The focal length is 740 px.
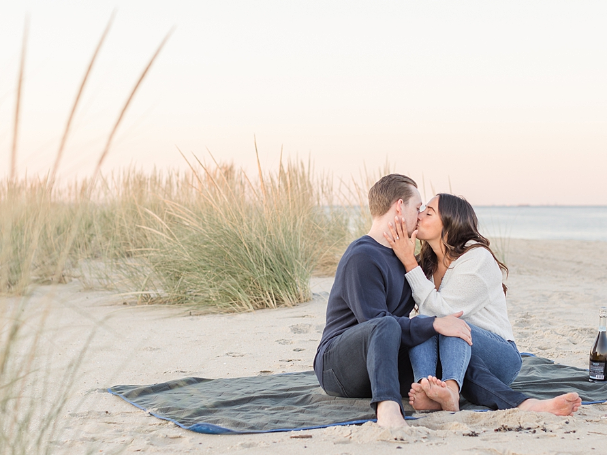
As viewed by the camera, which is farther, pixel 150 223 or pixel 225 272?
pixel 150 223

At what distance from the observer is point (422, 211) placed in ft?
13.0

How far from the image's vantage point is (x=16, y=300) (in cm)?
171

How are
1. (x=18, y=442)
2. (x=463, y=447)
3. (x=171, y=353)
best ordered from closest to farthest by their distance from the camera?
1. (x=18, y=442)
2. (x=463, y=447)
3. (x=171, y=353)

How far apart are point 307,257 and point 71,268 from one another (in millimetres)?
2700

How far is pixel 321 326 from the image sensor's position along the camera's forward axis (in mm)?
5926

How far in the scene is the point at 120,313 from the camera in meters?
6.97

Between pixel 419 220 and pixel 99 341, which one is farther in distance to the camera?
pixel 99 341

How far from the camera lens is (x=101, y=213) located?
1054cm

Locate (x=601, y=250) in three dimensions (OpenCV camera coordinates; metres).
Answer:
(6.49, 0.50, 15.61)

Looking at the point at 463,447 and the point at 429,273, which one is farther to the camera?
the point at 429,273

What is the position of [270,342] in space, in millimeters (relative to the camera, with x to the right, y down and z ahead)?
(-237, 849, 5508)

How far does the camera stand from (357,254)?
3574mm

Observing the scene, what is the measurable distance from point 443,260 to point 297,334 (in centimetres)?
205

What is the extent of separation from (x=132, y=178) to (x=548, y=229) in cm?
3175

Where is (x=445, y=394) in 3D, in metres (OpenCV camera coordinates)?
(0.66, 0.78, 3.38)

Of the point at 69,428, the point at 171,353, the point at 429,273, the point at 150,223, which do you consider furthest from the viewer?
the point at 150,223

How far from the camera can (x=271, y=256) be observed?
6792 millimetres

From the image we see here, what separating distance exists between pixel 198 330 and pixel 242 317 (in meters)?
0.52

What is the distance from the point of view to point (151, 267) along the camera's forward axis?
291 inches

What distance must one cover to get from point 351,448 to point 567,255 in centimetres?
1207

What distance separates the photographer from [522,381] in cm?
414

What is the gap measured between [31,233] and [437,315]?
239cm
